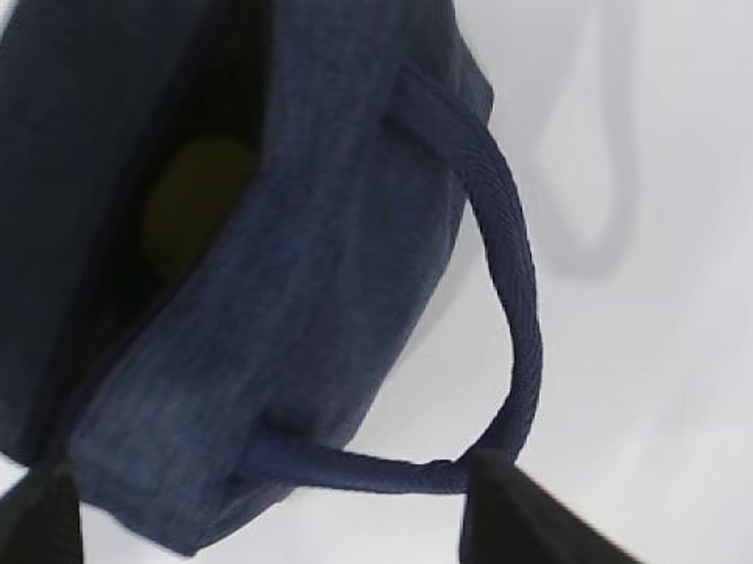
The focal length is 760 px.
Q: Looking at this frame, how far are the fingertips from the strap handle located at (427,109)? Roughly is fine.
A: roughly 14 cm
